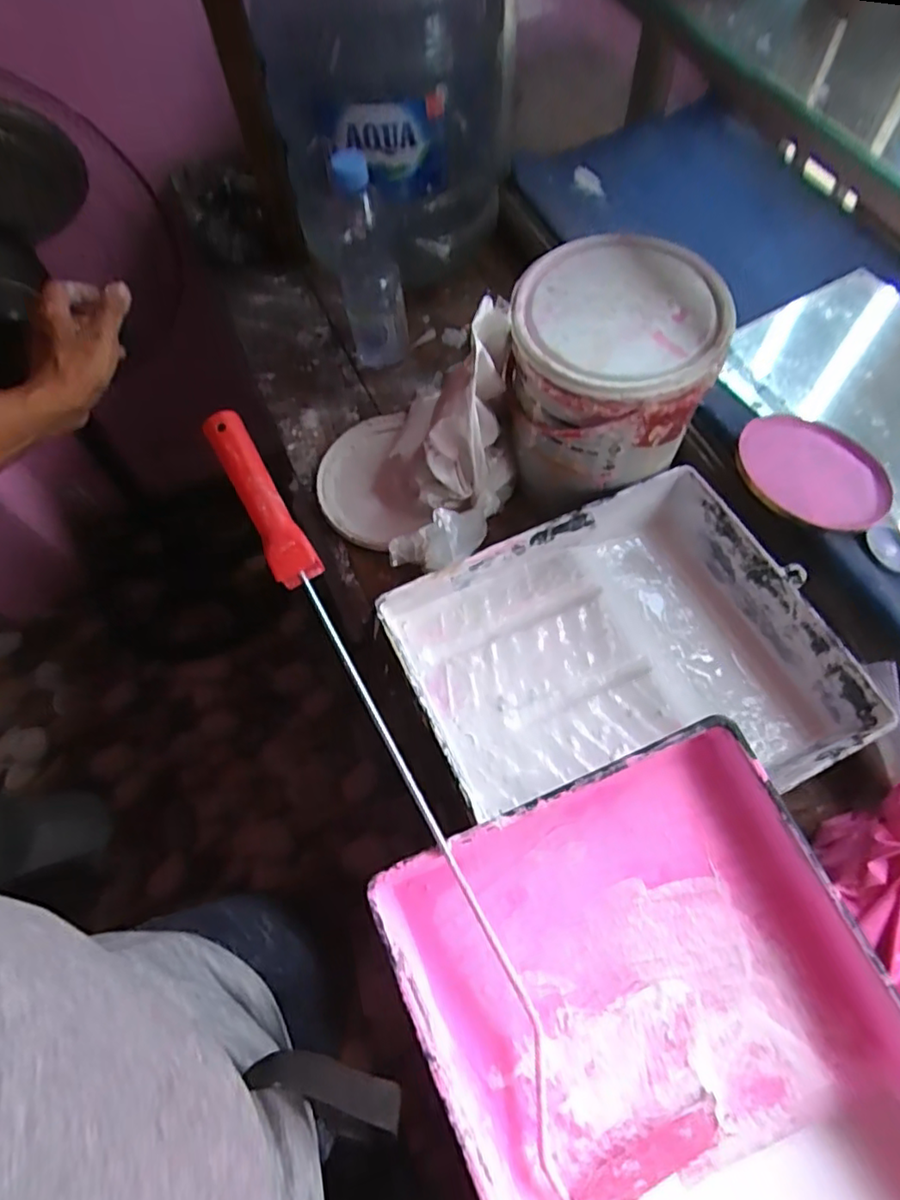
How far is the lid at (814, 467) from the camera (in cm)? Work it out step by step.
Endpoints: (738, 442), (891, 507)
Actual size ≈ 16.4 cm
Size in the image = √((891 - 738)² + (507 - 442)²) = 166 px
Focal length ≈ 620 px
Distance from the camera = focal length · actual size / size in the image = 620 · 16.4 / 166 = 61.3 cm
